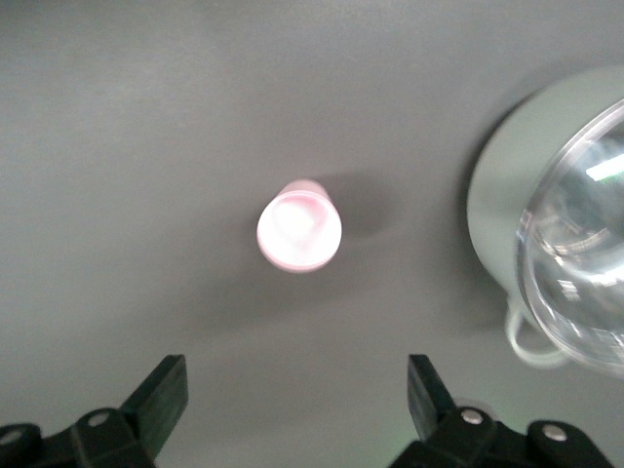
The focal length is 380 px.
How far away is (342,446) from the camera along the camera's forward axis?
1.861ft

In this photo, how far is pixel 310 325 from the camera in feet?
1.59

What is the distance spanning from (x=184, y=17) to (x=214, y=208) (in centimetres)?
19.1

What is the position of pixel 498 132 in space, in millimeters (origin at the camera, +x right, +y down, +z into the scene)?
(180, -101, 368)

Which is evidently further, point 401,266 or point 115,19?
point 401,266

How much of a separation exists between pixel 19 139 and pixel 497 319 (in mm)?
594

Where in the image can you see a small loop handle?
(531, 335)

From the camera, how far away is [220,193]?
42.0 centimetres

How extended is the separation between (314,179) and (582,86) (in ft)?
0.84

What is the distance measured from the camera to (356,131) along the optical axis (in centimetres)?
39.2

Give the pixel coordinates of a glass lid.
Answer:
[585,262]

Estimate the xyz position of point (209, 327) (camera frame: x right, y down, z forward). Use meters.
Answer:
(-0.137, 0.119, 0.489)

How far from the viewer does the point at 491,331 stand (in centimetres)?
48.4

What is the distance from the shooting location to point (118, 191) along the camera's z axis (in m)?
0.42

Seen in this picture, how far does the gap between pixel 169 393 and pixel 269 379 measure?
0.41 meters

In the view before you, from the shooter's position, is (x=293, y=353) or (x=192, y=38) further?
(x=293, y=353)

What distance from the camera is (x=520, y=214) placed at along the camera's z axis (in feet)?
0.99

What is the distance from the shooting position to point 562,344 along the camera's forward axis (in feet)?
1.06
